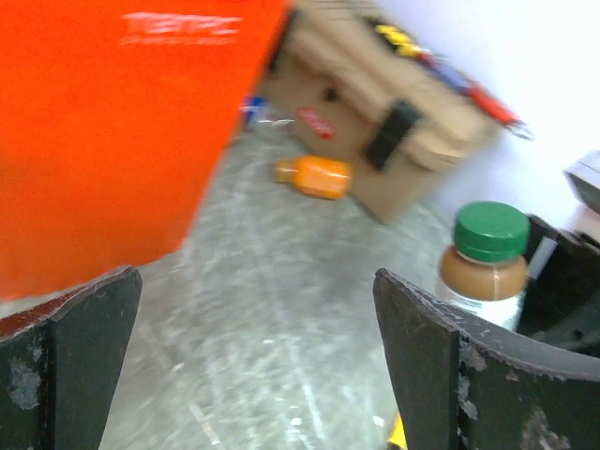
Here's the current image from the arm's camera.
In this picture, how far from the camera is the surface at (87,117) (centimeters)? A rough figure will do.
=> 29 cm.
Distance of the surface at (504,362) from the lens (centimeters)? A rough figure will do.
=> Roughly 7 cm.
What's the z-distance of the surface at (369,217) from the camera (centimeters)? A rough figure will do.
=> The depth is 72 cm.
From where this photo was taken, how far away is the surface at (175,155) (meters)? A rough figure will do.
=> Close to 0.37 m.
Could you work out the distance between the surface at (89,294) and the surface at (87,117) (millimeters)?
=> About 228 mm.
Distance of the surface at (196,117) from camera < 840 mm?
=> Yes
